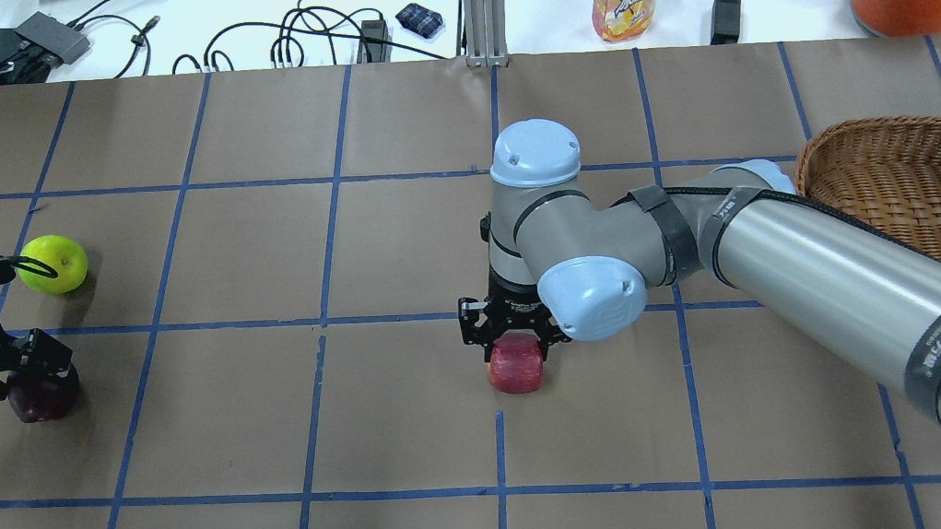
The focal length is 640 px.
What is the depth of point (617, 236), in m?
0.504
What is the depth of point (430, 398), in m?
0.837
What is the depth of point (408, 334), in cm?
87.5
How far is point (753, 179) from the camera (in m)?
0.518
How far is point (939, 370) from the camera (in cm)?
32.0
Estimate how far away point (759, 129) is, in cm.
98.6
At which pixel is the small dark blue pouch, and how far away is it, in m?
(425, 22), 1.203 m
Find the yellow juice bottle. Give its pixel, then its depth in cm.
(617, 17), 114.3 cm
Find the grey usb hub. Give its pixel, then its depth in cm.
(59, 39), 122.7 cm
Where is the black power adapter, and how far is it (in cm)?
(725, 9), 117.4 cm
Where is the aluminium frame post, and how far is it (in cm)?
(483, 14), 97.3 cm
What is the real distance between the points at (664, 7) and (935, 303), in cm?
105.7
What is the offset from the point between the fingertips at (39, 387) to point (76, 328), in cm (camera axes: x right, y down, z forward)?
-0.3, -7.5, 8.2
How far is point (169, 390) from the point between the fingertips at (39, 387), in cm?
15.4
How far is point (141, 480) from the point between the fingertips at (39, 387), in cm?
18.2
